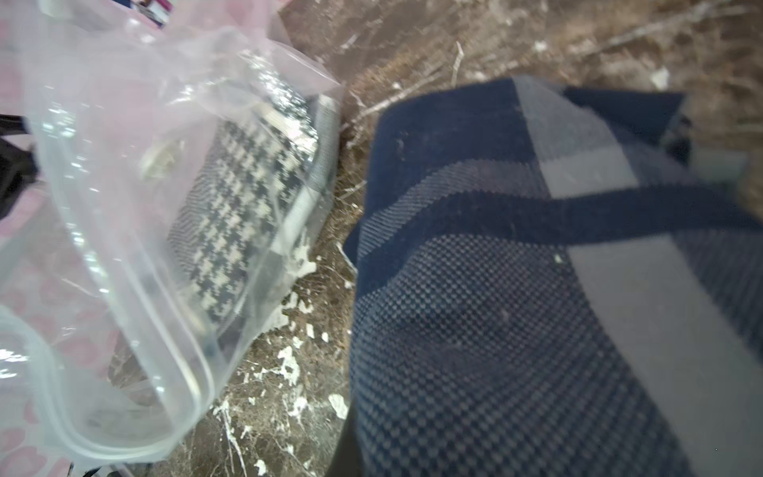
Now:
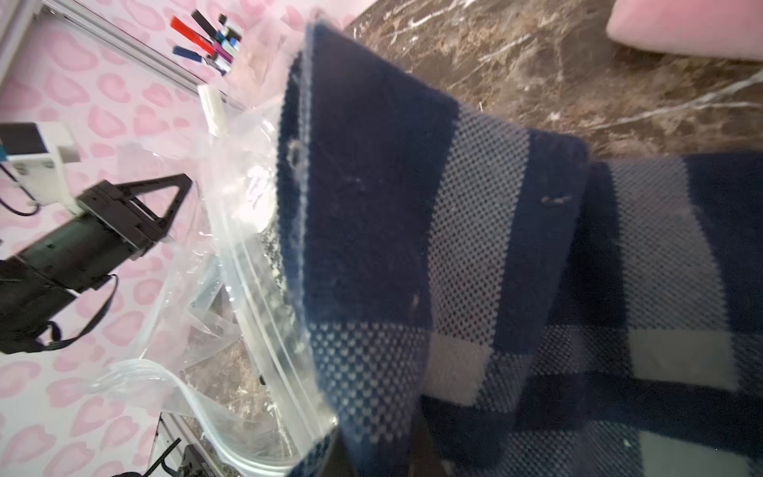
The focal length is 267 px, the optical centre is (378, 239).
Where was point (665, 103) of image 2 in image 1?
[658, 17]
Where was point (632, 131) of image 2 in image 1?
[625, 50]
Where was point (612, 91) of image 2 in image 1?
[601, 13]
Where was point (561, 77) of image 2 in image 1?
[545, 6]
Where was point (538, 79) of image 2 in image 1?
[520, 11]
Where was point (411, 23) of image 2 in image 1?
out of view
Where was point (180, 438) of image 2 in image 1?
[101, 466]
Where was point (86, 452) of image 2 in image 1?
out of view
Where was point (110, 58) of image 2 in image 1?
out of view
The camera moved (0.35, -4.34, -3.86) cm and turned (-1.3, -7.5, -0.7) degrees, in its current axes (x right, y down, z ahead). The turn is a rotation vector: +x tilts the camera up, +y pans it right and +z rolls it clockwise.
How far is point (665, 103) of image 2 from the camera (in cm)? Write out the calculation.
In image 1: (658, 17)
Lens distortion: small, but non-square pixels can throw off triangulation
Depth: about 17.3 cm
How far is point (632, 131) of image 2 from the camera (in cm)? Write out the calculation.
In image 1: (625, 50)
Lens distortion: small, but non-square pixels can throw off triangulation
Depth: about 18.1 cm
